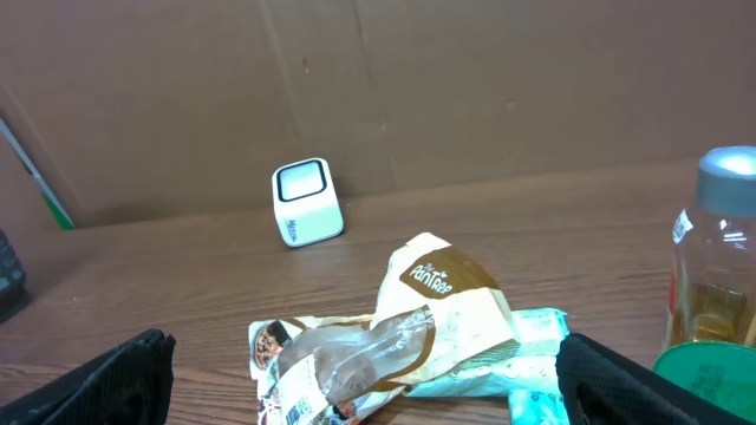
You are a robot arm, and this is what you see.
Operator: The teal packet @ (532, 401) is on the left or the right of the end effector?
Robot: Hmm, right.
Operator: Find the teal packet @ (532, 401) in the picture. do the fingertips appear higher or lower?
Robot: In the picture, the fingertips appear higher than the teal packet @ (532, 401).
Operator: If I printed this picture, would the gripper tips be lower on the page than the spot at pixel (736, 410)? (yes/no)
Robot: No.
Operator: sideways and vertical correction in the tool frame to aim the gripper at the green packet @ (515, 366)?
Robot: The gripper should go 9.7 cm right and 13.7 cm down.
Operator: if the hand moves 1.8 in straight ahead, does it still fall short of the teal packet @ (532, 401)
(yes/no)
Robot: yes
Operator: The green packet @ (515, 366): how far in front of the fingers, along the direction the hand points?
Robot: Approx. 12.5 cm.
